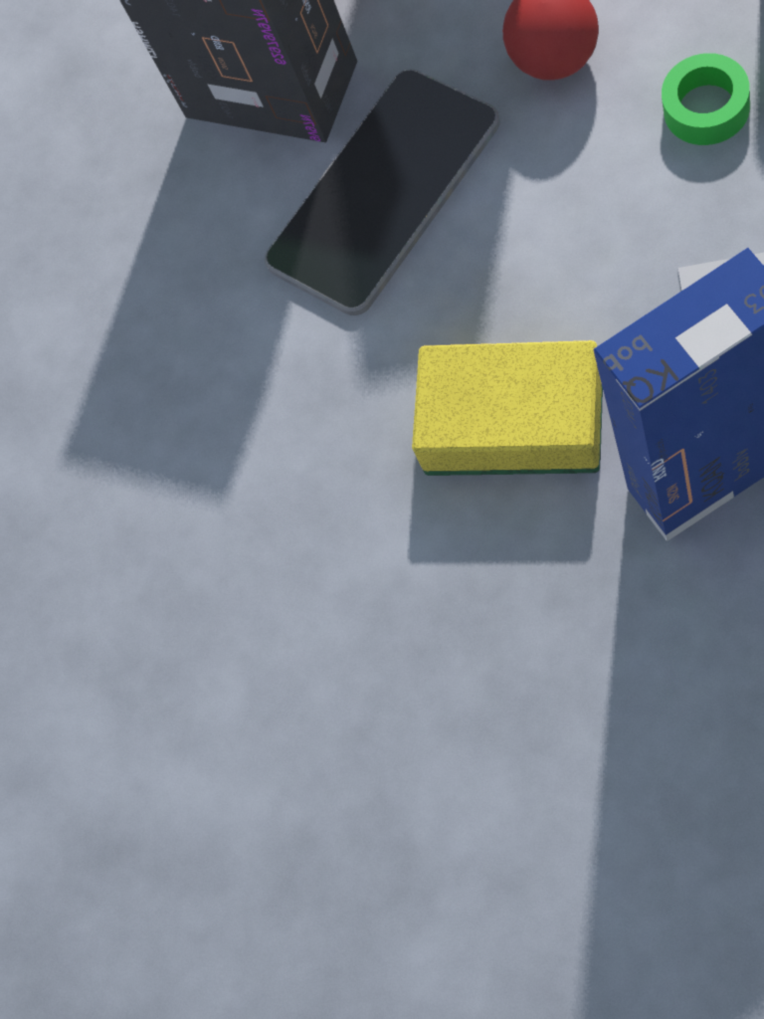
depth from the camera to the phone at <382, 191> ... 107.4 cm.
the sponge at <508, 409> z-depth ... 97.2 cm.
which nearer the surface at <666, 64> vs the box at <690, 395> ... The box at <690, 395>.
